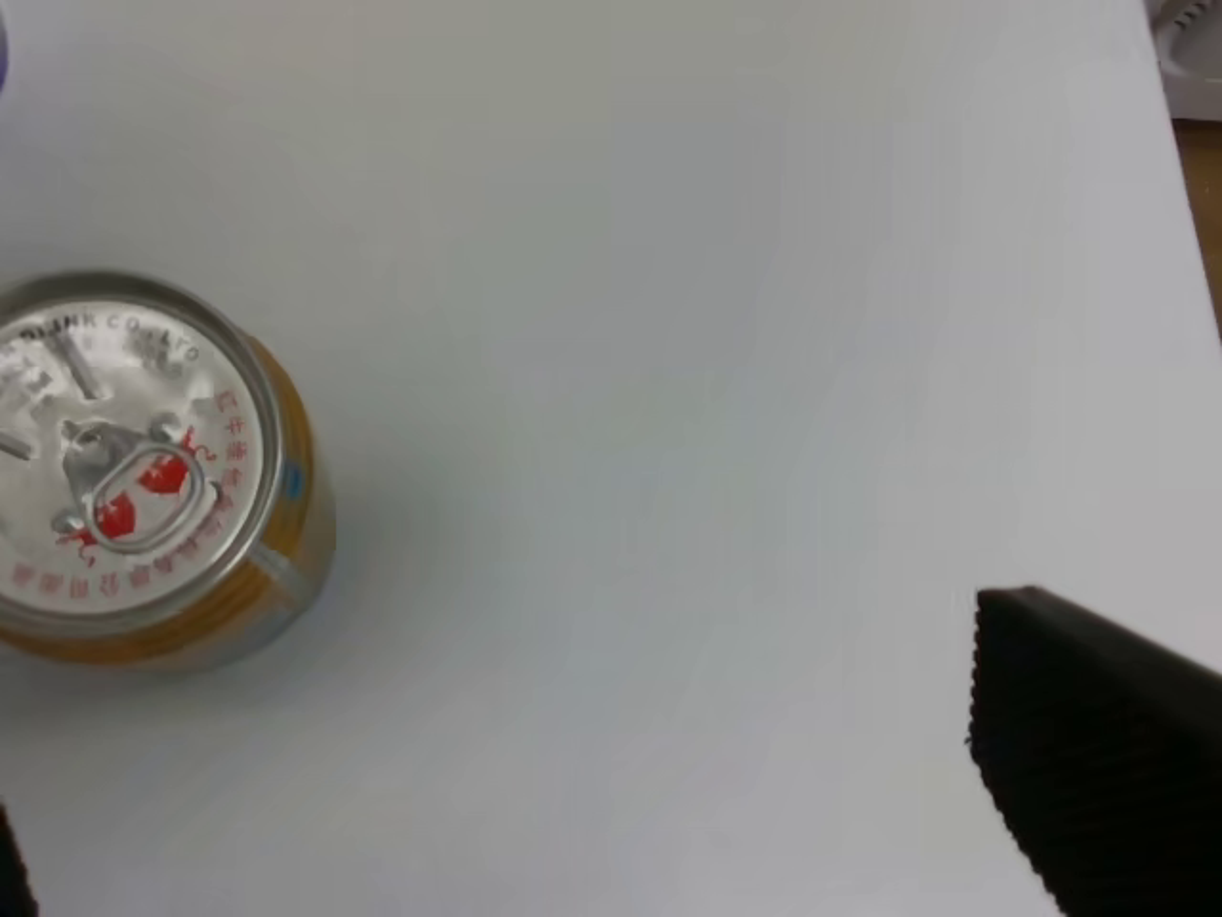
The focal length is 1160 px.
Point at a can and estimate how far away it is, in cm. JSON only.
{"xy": [167, 511], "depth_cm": 18.2}
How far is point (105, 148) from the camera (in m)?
0.279
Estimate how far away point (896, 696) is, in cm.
28.3
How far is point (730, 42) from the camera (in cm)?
32.2
